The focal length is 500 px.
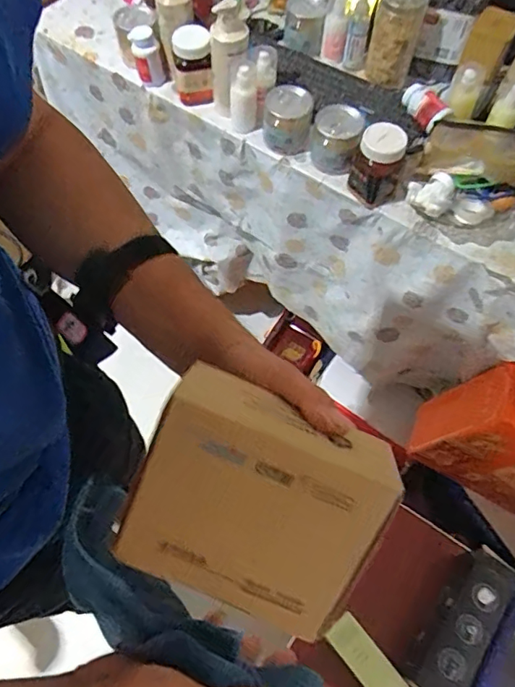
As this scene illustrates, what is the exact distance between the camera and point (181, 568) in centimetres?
31.7

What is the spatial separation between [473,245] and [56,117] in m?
0.635

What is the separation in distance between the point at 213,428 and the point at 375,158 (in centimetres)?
59.6

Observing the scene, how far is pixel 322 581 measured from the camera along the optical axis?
30.9 centimetres

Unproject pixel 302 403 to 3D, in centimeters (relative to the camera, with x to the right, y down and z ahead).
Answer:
(2.9, 3.9, 32.8)

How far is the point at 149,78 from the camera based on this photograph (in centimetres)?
91.8

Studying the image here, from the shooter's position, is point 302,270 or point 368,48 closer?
point 368,48

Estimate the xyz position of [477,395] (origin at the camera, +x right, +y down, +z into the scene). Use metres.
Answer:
(0.415, 0.098, 0.954)

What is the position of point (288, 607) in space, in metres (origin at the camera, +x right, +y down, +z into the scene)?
(0.020, 0.165, 0.316)

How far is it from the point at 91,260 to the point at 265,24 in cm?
87.3

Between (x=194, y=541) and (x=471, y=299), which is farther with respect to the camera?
(x=471, y=299)

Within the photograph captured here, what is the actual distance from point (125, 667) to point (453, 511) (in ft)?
3.323

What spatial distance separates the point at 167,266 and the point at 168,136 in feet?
2.391

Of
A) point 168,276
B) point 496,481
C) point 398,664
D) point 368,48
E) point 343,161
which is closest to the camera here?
point 168,276

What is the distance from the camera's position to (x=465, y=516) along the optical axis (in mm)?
1142

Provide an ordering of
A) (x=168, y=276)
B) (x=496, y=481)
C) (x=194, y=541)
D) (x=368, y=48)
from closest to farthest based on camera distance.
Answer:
(x=194, y=541) → (x=168, y=276) → (x=368, y=48) → (x=496, y=481)

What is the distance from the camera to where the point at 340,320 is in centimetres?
109.8

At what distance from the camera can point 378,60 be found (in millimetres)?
903

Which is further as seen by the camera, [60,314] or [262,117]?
[262,117]

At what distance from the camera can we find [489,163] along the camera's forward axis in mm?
775

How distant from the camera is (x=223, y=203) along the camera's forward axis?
1.079 meters

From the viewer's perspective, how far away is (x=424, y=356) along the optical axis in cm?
102.6

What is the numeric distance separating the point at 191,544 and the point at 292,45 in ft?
3.254
